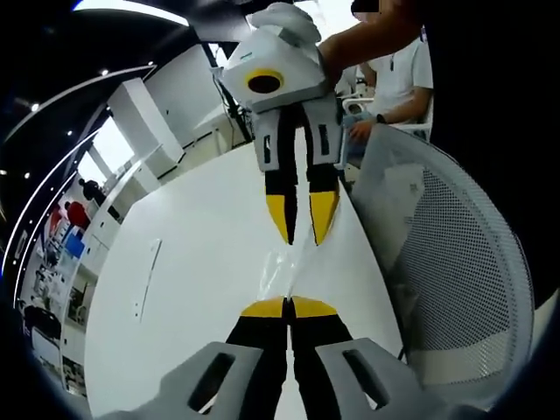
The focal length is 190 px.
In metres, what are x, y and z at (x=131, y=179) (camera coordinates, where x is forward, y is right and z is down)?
(2.036, -2.283, -0.445)

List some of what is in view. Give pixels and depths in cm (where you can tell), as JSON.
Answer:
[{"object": "white desk", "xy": [192, 289], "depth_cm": 34.6}, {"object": "clear plastic zip bag", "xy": [280, 272]}]

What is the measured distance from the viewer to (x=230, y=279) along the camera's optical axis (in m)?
0.337

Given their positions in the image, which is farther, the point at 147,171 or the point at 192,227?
the point at 147,171

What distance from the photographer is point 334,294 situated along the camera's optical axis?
0.842 feet

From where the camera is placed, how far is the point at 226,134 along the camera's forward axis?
7.634 feet

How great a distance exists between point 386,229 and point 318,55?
0.914 ft

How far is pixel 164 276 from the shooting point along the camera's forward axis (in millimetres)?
398

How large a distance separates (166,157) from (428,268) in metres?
4.168

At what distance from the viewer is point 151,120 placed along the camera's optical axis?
279.4cm

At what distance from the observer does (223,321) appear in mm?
277

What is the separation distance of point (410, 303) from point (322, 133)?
10.43 inches

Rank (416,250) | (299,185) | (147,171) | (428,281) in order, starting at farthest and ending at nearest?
1. (147,171)
2. (299,185)
3. (416,250)
4. (428,281)

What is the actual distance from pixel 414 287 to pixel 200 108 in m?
4.729

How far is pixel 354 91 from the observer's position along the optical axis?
148.6 centimetres

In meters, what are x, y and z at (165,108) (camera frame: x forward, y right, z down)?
(3.336, -2.914, -2.489)

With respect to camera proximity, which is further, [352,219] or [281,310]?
[352,219]

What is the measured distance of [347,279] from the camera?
0.266 m
